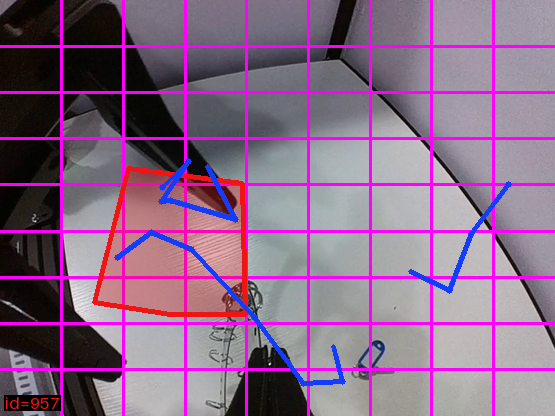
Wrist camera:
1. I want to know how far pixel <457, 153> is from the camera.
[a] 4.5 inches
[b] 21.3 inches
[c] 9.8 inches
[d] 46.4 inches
b
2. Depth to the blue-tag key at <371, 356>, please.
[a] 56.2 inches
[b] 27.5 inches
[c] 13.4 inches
c
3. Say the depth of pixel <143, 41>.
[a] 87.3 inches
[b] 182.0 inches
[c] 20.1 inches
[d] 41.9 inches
c
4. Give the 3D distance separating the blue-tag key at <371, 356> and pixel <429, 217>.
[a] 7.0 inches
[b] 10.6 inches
b
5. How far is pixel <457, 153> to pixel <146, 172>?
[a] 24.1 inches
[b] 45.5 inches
a
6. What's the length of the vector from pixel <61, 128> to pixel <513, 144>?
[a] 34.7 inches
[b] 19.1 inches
a
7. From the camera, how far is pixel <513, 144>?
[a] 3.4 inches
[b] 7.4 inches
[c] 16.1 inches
c
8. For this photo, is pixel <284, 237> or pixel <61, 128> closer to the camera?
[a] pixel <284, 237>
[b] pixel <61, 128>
a
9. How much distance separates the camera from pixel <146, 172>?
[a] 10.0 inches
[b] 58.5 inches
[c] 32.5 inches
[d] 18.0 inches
d
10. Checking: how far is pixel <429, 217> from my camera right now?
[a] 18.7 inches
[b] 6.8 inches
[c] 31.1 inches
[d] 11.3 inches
a
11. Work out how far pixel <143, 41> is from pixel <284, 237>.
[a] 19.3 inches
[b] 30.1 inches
a
